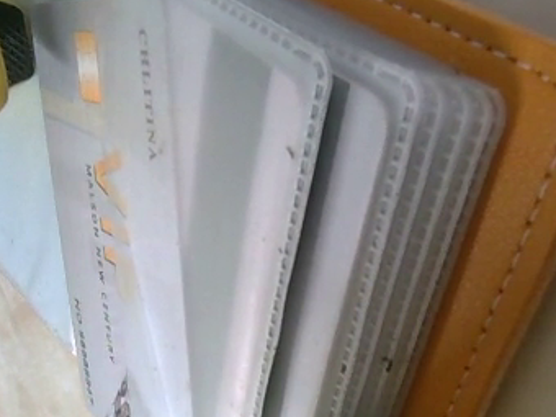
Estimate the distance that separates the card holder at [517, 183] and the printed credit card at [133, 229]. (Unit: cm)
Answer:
6.3
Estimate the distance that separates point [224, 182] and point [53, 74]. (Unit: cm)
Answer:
5.6
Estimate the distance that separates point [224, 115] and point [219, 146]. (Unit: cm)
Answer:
0.4
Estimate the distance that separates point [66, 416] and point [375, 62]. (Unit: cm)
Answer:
17.1
